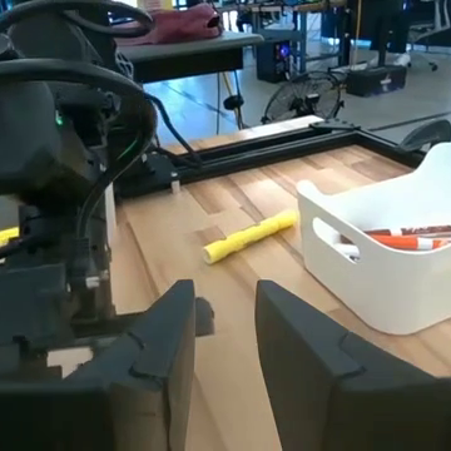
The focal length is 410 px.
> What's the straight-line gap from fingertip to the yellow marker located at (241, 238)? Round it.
31 centimeters.
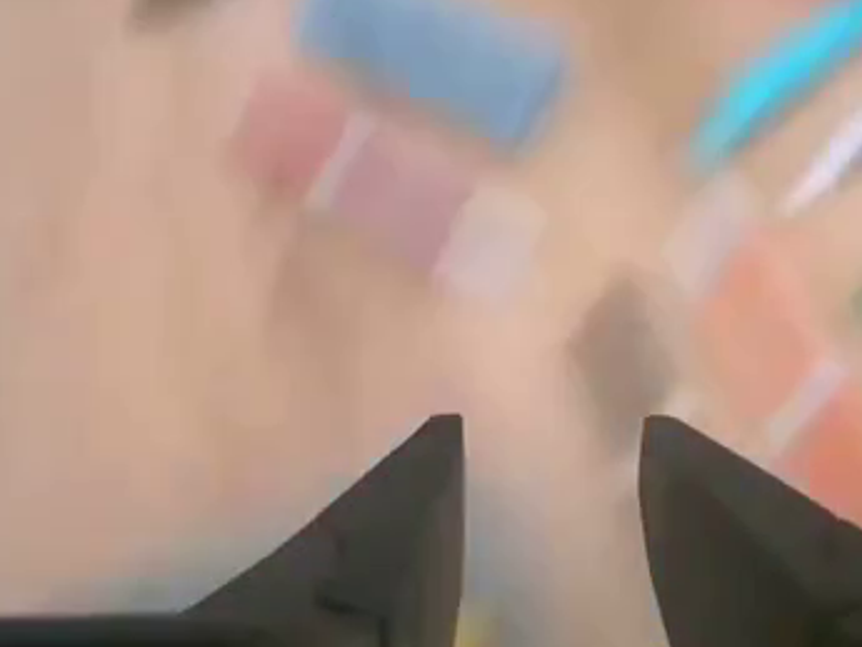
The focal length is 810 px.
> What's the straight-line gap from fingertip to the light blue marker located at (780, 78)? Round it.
27 centimeters.
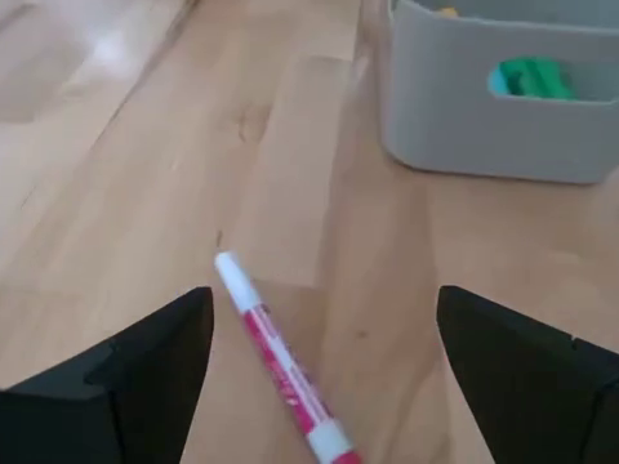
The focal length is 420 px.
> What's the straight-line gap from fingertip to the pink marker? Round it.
5 centimeters.
